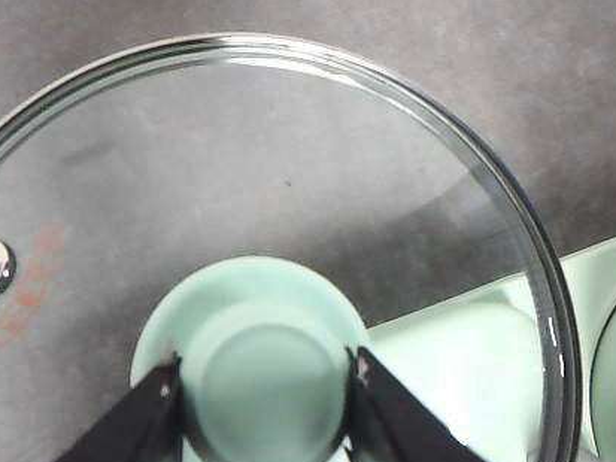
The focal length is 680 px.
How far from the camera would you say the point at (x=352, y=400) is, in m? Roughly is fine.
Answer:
0.11 m
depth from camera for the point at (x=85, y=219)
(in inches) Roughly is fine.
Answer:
14 in
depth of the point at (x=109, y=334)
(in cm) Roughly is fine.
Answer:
35 cm
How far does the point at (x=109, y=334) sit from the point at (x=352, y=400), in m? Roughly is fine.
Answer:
0.26 m
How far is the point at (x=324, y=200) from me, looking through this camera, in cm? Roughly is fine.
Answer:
37 cm
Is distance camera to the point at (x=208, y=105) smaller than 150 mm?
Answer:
no
